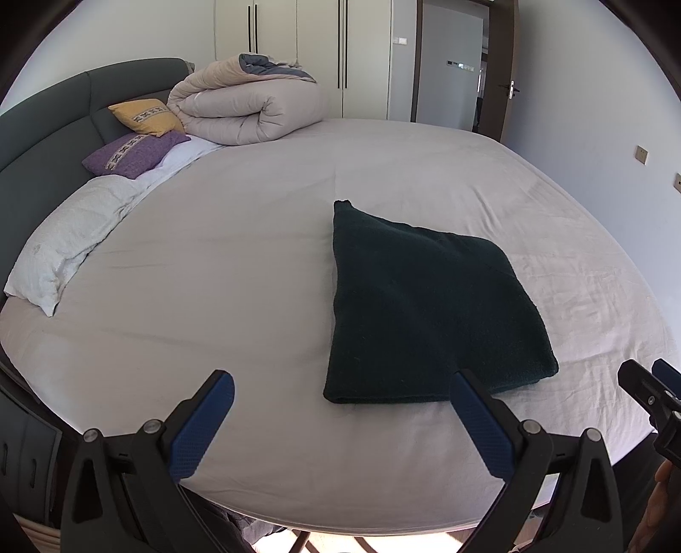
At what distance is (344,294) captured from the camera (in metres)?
0.303

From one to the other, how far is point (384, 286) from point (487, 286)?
5.28 inches

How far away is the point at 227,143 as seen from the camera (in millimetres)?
977

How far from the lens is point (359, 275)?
31.3 cm

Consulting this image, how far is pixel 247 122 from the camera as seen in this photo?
35.98 inches

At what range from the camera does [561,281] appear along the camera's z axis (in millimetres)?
364

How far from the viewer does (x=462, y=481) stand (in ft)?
0.603

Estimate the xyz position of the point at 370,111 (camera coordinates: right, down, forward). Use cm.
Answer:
(26.3, -164.4, 191.8)

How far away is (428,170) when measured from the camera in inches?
26.35

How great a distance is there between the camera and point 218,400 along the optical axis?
93 mm

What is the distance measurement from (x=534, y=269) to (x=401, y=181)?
388 mm

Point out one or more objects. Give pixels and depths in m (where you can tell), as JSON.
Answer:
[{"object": "white pillow", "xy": [68, 251]}, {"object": "light grey bed sheet", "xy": [238, 272], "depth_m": 0.388}, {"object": "dark green garment", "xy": [426, 306], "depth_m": 0.282}, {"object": "rolled beige duvet", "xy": [247, 106], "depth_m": 0.848}, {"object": "yellow cushion", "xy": [147, 117]}, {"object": "purple cushion", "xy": [136, 153], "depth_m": 0.688}]

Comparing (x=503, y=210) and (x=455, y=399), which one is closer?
(x=455, y=399)

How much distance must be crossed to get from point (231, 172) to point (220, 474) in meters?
0.791

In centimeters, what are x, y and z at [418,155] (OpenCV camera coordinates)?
(26.1, -47.4, 77.1)

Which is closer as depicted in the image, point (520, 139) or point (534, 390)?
point (534, 390)

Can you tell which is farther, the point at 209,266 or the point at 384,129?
the point at 384,129

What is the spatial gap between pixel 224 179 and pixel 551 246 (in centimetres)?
88.7
